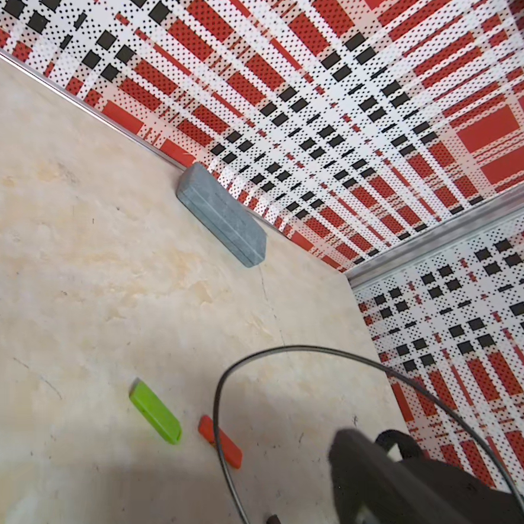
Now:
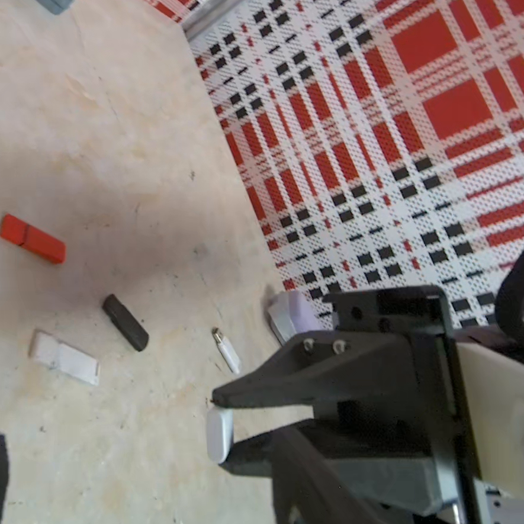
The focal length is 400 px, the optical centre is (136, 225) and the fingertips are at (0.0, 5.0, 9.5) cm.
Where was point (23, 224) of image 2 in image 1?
[214, 426]
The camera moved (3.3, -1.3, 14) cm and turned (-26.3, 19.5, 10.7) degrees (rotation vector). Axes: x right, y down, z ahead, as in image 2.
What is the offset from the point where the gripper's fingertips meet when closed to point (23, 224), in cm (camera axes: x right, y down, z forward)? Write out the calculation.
Match in image 1: (214, 426)
Lens distortion: small
Corrected for the turn = (214, 426) rotated by (26.3, -19.5, -10.7) degrees = (90, 222)
Shift in x = 90 − 23 = 67 px
Pixels from centre = 90 − 136 = -46 px
Depth = (focal length × move right − pixels from centre × move ahead) / shift = (400 × 3.3 − (-46) × 14) / 67 = (1320 − (-644)) / 67 = 1964 / 67 = 29.3 cm
Right of the camera = (x − centre x) × depth / focal length = (23 − 136) × 29.3 / 400 = -8.3 cm
Down from the camera = (y − centre y) × depth / focal length = (224 − 225) × 29.3 / 400 = -0.1 cm
From the fingertips = (right, down, depth) − fingertips = (-8.3, -0.1, 29.3) − (0.0, 5.0, 9.5) = (-8.3, -5.1, 19.8) cm
Between the fingers? no
